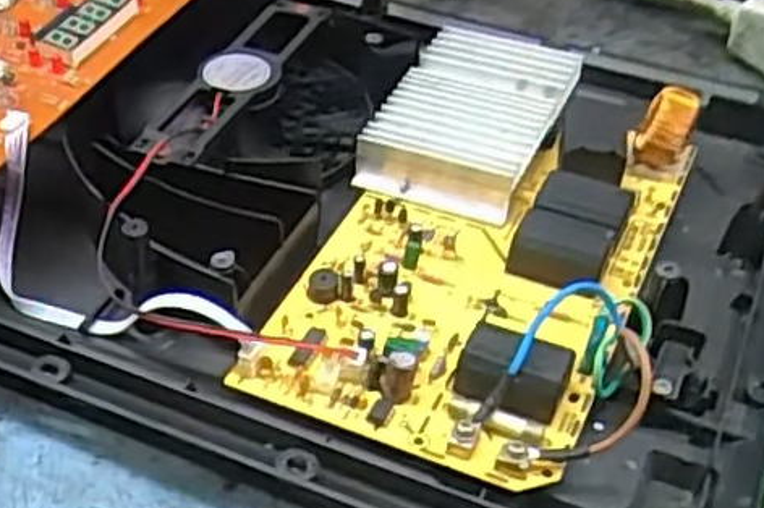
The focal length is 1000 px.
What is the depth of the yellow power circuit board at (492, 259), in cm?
40.2
